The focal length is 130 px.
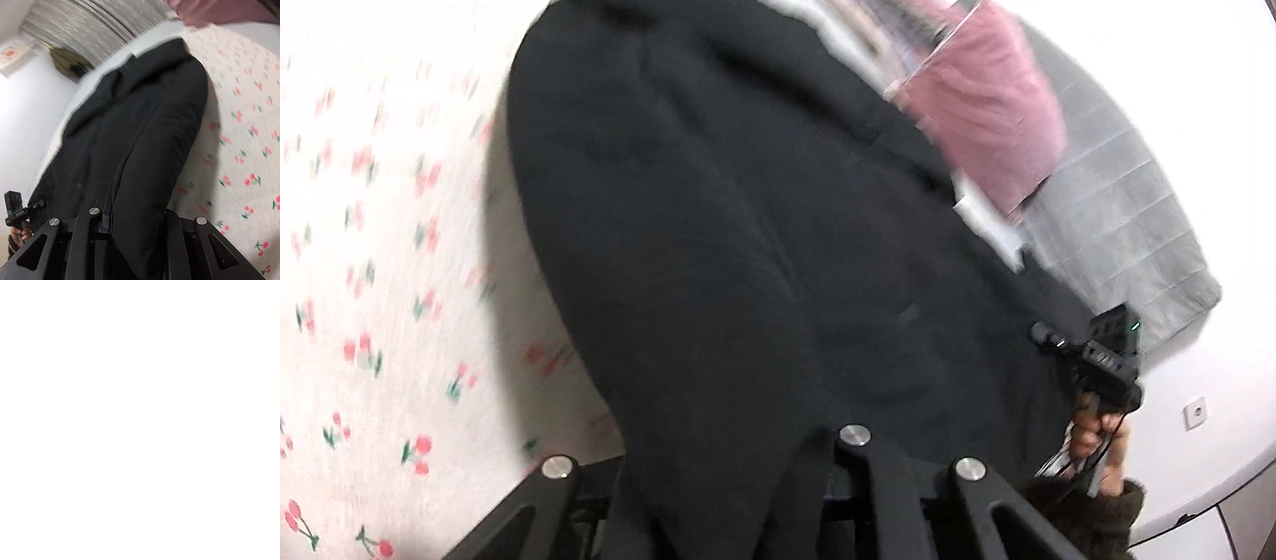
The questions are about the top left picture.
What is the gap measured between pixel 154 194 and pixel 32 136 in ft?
6.649

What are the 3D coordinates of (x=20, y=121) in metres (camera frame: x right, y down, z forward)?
(-1.717, -0.315, 1.285)

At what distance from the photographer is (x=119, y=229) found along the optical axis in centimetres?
6.8

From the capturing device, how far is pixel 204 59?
235mm

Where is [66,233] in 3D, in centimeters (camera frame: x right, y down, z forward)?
(-4.2, 5.5, 5.4)

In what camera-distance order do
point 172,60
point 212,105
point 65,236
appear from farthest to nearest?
1. point 172,60
2. point 212,105
3. point 65,236

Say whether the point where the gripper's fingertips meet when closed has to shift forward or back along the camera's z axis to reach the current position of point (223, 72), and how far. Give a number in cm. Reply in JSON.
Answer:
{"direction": "forward", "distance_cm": 5.4}

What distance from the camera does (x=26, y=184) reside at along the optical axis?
1.140 meters

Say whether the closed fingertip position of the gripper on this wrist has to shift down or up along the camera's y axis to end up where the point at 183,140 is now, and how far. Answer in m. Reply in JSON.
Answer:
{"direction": "up", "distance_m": 0.045}

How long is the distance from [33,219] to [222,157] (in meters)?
0.495

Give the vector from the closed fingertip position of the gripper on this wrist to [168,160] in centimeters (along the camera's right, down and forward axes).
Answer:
(3.4, -2.8, -2.1)

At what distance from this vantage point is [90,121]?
0.373 meters

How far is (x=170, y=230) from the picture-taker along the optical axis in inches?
2.43

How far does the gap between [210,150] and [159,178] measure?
0.313 ft

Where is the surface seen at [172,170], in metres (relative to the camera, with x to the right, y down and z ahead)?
(0.027, 0.025, 0.104)

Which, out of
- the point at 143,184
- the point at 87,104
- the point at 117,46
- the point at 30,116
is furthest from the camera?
the point at 117,46

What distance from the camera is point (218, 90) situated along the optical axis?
17.8cm

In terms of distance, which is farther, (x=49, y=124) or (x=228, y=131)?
(x=49, y=124)

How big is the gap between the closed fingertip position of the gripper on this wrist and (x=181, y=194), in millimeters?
69

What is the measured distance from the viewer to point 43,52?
5.957ft

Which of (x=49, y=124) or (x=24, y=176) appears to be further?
(x=49, y=124)

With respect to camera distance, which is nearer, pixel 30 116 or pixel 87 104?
pixel 87 104

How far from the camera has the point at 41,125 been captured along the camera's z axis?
5.142 ft

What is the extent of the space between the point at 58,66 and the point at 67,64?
0.227 m

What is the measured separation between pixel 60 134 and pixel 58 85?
195.1 cm

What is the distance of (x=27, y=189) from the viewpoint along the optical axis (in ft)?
3.670

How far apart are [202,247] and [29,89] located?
254.4 cm
